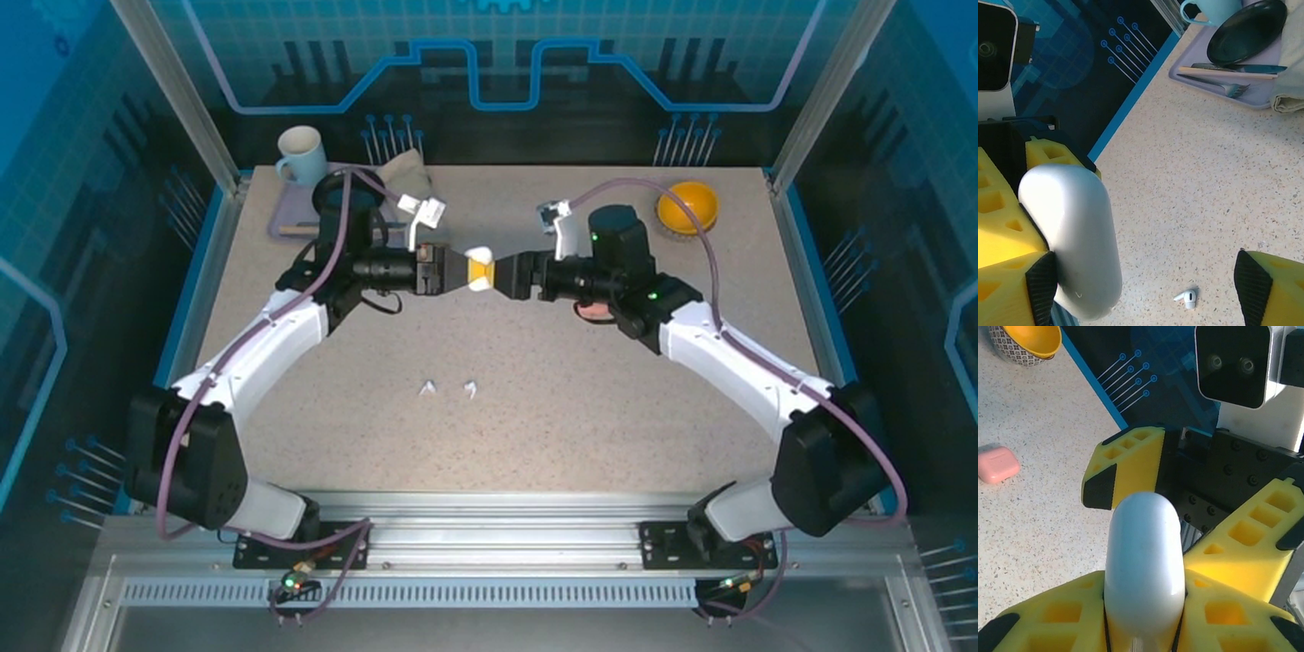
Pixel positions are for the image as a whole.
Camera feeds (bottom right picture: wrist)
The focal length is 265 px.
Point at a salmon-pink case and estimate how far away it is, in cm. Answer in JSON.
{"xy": [996, 464], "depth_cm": 34.6}
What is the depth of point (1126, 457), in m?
0.148
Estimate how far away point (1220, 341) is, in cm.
13.1
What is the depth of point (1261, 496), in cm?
11.0
